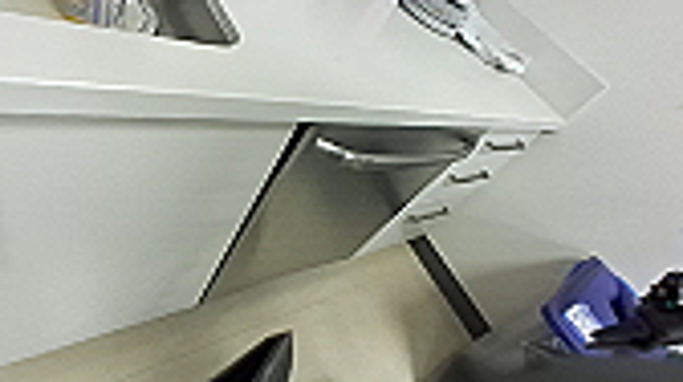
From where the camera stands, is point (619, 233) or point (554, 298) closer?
point (554, 298)

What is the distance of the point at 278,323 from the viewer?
128.0 centimetres

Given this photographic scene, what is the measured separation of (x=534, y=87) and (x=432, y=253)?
0.837m

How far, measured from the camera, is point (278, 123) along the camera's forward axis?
1.946 feet

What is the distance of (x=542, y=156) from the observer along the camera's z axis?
1.370 m

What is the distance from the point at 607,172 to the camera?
1239 millimetres

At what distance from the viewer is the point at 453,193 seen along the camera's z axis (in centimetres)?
143.1

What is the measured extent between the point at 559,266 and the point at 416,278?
2.007ft

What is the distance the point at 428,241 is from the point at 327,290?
0.588m

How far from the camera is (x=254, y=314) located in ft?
4.121

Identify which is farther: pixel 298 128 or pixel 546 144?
pixel 546 144

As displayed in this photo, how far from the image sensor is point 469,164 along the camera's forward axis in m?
1.231

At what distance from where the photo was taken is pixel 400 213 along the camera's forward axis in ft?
4.317

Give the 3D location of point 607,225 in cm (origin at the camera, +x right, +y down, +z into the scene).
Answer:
(91.1, 11.8, 126.2)

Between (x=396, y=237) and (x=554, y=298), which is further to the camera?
(x=396, y=237)

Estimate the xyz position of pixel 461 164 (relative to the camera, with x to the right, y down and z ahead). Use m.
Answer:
(0.385, -0.085, 1.184)

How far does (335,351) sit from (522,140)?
0.991 m
